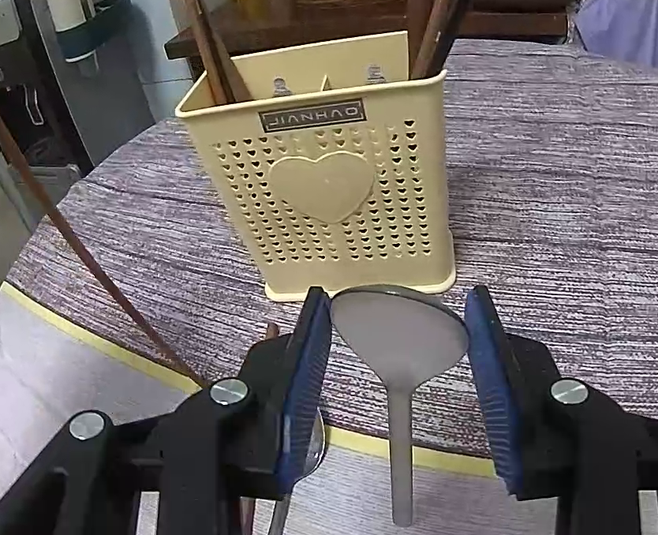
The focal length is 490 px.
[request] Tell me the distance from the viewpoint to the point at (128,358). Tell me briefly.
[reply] I'd estimate 33.9 centimetres.
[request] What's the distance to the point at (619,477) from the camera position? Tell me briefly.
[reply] Close to 5.5 centimetres.
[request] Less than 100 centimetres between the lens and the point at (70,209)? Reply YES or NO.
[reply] YES
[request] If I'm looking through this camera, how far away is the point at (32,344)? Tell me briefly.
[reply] 36.7 centimetres from the camera.
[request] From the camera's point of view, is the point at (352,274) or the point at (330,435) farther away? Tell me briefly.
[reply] Farther: the point at (352,274)
